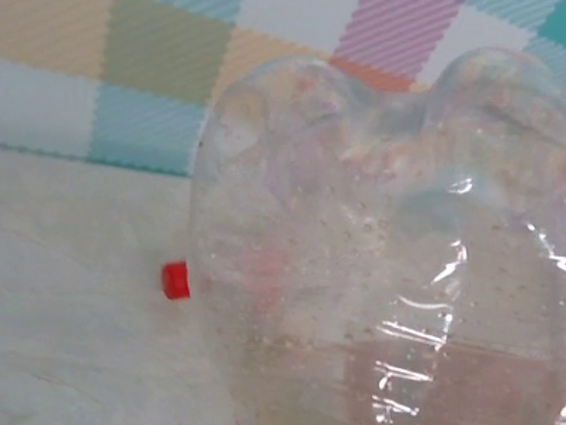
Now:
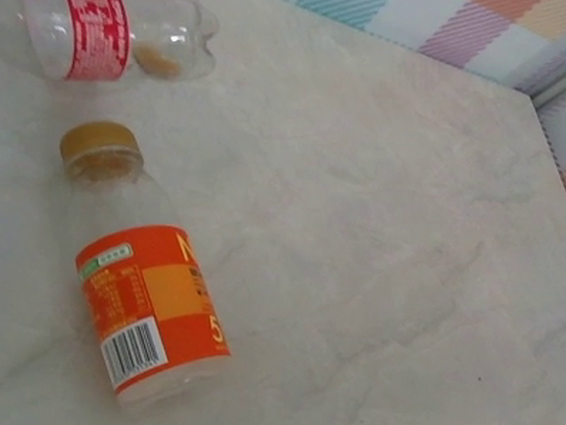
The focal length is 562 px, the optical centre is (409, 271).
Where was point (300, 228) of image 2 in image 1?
hidden
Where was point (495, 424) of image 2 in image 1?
out of view
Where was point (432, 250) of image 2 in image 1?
hidden
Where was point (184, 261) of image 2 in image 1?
out of view
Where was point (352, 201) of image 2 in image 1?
hidden
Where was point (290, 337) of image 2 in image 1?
out of view
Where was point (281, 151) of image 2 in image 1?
hidden
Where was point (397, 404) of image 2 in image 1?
out of view
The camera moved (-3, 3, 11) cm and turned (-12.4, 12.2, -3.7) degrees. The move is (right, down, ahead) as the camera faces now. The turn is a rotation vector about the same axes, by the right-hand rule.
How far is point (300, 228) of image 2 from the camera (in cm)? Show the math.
Match in image 1: hidden, so can't triangulate
Estimated depth ≈ 43.1 cm
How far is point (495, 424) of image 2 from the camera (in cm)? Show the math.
Match in image 1: out of view, so can't triangulate
Estimated depth ≈ 50.1 cm
